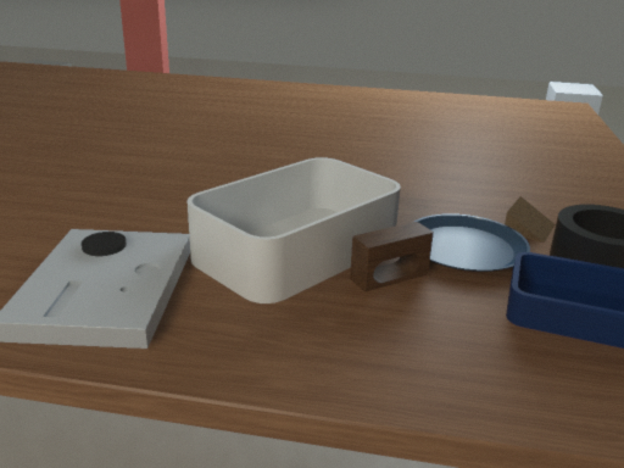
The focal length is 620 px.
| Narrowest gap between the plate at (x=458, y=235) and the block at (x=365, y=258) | 0.5 centimetres |
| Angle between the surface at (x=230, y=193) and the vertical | 0° |
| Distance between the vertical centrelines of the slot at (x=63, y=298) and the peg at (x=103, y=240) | 10.3 centimetres |
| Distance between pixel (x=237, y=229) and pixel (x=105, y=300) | 13.6 centimetres |
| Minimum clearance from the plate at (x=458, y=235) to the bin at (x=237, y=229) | 1.0 centimetres |
